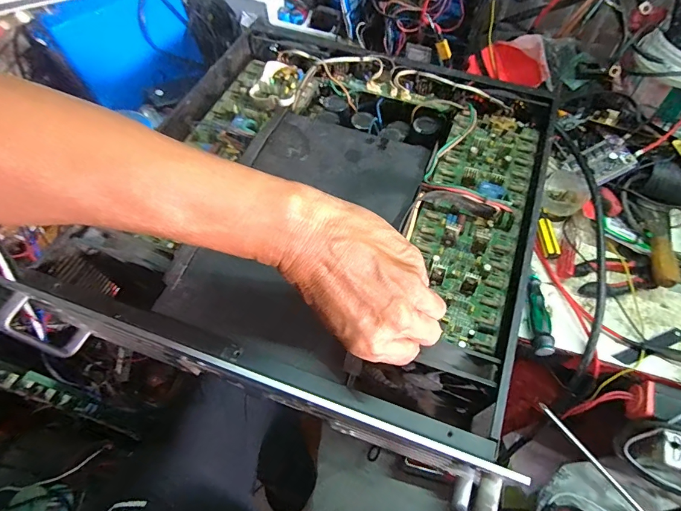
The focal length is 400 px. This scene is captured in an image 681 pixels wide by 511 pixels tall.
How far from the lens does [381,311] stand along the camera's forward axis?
0.831 ft

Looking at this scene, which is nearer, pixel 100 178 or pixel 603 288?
pixel 100 178

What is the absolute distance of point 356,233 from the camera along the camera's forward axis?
10.46 inches

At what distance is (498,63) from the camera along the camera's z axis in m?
0.624

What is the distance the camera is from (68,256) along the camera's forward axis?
16.39 inches

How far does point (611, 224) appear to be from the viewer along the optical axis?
0.524 m

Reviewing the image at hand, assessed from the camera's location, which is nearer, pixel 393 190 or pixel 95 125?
pixel 95 125

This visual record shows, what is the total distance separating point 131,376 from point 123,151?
747mm

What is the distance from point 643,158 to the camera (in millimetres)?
514

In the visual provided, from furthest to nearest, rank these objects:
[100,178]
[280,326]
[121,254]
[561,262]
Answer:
[561,262] > [121,254] > [280,326] > [100,178]

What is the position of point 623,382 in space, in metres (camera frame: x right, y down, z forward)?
(0.343, 0.153, 0.448)

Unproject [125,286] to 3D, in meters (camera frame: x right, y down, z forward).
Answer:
(-0.247, 0.036, 0.483)

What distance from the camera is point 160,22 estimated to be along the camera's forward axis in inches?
24.05

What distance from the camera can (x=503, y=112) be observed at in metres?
0.493

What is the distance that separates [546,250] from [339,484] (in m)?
0.771

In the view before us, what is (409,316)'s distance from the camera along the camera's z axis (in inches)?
10.11

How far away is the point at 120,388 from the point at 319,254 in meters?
0.764

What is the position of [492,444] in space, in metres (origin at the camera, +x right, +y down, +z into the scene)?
(0.114, 0.142, 0.285)

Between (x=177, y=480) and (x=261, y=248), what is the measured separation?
0.445 m

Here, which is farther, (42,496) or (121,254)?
(42,496)

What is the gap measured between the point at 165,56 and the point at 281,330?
1.705 feet

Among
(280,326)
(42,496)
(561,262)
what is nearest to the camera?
(280,326)

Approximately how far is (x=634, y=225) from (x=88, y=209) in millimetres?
608
